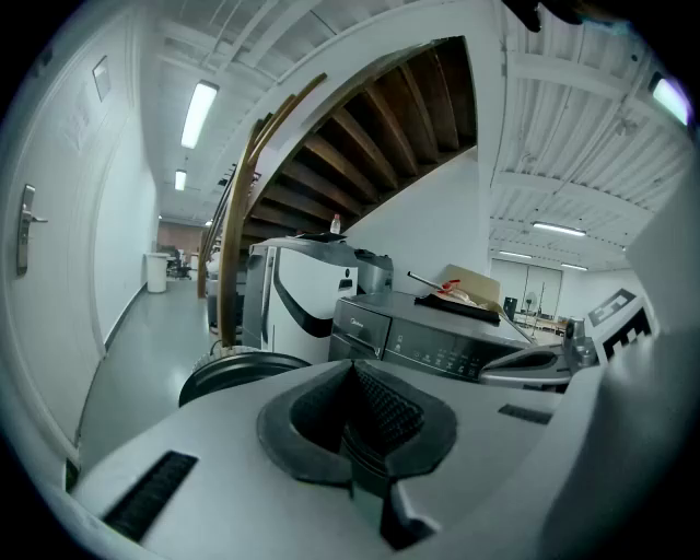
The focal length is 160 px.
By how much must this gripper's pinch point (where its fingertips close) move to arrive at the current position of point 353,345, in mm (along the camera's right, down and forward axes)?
(2, 149, 376)

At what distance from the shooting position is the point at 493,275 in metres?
4.134

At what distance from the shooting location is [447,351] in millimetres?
333

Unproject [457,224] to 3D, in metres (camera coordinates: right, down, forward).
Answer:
(1.123, -0.573, 1.512)

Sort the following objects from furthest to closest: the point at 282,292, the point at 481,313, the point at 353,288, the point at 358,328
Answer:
the point at 353,288, the point at 282,292, the point at 481,313, the point at 358,328

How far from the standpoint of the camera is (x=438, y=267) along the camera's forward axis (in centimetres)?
165.3

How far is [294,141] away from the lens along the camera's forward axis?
3.041 feet

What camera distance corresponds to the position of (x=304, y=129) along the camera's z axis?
2.861 feet

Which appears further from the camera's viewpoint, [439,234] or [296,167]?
[439,234]

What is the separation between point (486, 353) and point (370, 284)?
1.170 meters

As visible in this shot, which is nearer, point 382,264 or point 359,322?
point 359,322

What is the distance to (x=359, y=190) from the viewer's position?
164.0 centimetres

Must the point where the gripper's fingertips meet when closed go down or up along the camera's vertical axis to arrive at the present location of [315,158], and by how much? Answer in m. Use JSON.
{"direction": "up", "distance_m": 1.008}

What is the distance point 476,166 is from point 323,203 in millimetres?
1748

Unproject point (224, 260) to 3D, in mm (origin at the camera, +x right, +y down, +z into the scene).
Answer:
(-1124, -165, 1266)

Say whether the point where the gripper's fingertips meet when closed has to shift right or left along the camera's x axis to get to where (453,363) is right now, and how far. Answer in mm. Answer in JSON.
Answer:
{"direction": "right", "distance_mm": 229}

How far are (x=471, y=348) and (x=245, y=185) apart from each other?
188.1cm

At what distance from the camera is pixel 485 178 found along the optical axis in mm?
1473

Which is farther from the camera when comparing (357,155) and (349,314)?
(357,155)

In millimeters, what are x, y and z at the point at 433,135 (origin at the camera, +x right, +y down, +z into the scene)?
(782, -1362, 1163)

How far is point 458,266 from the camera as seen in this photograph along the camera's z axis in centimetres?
152.3

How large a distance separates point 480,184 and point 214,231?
10.921 feet

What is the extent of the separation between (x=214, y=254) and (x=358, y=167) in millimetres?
1801

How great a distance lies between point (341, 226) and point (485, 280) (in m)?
1.779

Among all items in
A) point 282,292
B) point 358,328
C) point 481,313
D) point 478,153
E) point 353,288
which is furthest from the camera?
point 478,153

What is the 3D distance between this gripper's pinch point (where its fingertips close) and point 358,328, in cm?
37.8

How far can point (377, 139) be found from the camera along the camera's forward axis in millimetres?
1156
